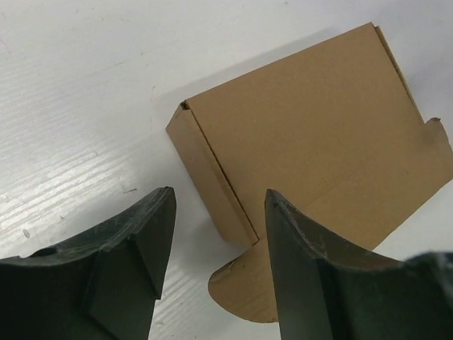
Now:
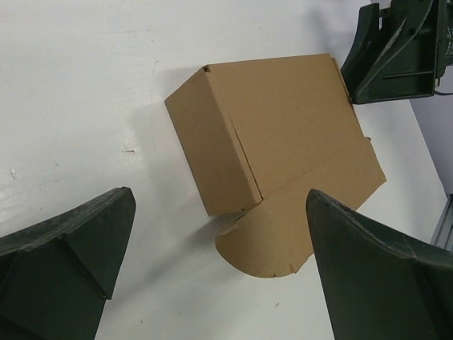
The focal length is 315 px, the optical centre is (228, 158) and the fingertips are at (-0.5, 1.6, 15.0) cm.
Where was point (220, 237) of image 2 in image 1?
[211, 284]
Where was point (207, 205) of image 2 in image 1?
[220, 231]
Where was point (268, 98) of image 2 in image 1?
[268, 116]
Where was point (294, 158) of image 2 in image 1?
[306, 180]
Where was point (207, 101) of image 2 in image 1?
[191, 138]
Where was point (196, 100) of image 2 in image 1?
[184, 136]
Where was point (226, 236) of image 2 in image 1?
[218, 282]
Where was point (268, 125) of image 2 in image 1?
[268, 150]
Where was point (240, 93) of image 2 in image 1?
[228, 122]
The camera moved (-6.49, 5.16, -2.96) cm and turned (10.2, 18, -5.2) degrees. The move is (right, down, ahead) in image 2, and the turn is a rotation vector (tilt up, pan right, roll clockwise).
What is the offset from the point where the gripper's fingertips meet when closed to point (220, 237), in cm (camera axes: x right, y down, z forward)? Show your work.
In image 1: (211, 284)
Lens distortion: small
Corrected for the turn = (211, 284) rotated by (-10.2, -18, 5.2) degrees = (82, 362)
Shift in x = 82 - 220 = -138 px
Pixels from centre = 82 - 228 = -146 px
Depth = (focal length · move right - pixels from centre · move ahead) / shift = (315 · (-6.49) - (-146) · (-2.96)) / (-138) = (-2044.35 - 432.16) / (-138) = -2476.51 / (-138) = 17.9 cm
Right of the camera = (x - centre x) · depth / focal length = (220 - 228) · 17.9 / 315 = -0.5 cm
Down from the camera = (y - centre y) · depth / focal length = (237 - 158) · 17.9 / 315 = 4.5 cm
From the fingertips = (right, down, depth) - fingertips = (-0.5, 4.5, 17.9) - (-0.5, 1.6, 15.0) = (0.0, 2.9, 2.9) cm
Between the fingers? no
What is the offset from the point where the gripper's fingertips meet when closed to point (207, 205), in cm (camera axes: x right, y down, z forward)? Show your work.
In image 1: (220, 231)
Lens distortion: small
Corrected for the turn = (220, 231) rotated by (-10.2, -18, 5.2) degrees = (102, 295)
Shift in x = 102 - 207 = -105 px
Pixels from centre = 102 - 228 = -126 px
Depth = (focal length · move right - pixels from centre · move ahead) / shift = (315 · (-6.49) - (-126) · (-2.96)) / (-105) = (-2044.35 - 372.96) / (-105) = -2417.31 / (-105) = 23.0 cm
Right of the camera = (x - centre x) · depth / focal length = (207 - 228) · 23.0 / 315 = -1.5 cm
Down from the camera = (y - centre y) · depth / focal length = (205 - 158) · 23.0 / 315 = 3.4 cm
From the fingertips = (right, down, depth) - fingertips = (-1.5, 3.4, 23.0) - (-0.5, 1.6, 15.0) = (-1.0, 1.8, 8.0) cm
Between the fingers? no
